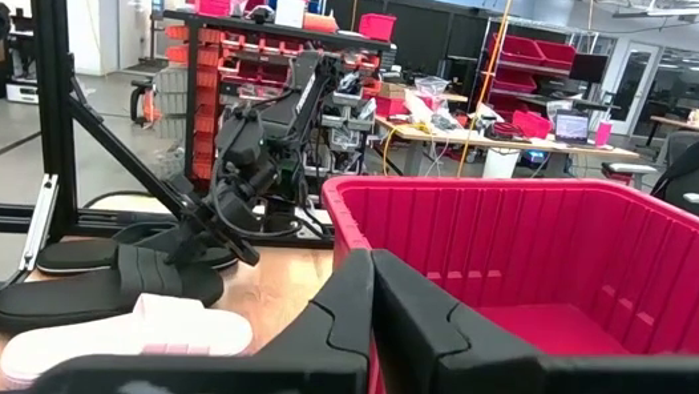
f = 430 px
> Find the depth of point (104, 164).
It's roughly 3.17m from the lens.
> Tell which is farther away: point (597, 28) or point (544, 161).
The farther one is point (597, 28).
> Point (202, 325) and point (120, 9): which one is nearer to the camera?
Point (202, 325), I think.
> Which is closest to the camera between point (186, 264) and point (231, 68)?
Point (186, 264), by the look of it.
> I'd like to know the distance between point (597, 28) and point (186, 264).
Looks like 6.04m.
